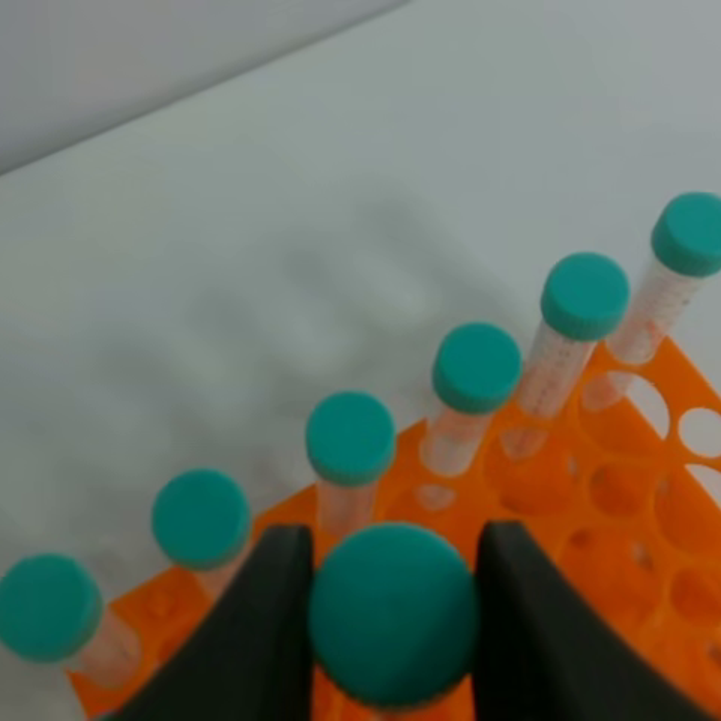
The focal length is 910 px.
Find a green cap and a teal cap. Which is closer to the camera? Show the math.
Green cap: at (395, 619), depth ~ 10.7 cm
Teal cap: at (696, 236), depth ~ 24.0 cm
Compare the depths: 10.7 < 24.0
Closer: green cap
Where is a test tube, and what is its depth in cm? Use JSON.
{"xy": [202, 509], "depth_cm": 19.6}
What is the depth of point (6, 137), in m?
0.369
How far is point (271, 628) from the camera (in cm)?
9.3
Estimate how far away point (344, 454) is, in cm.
20.7
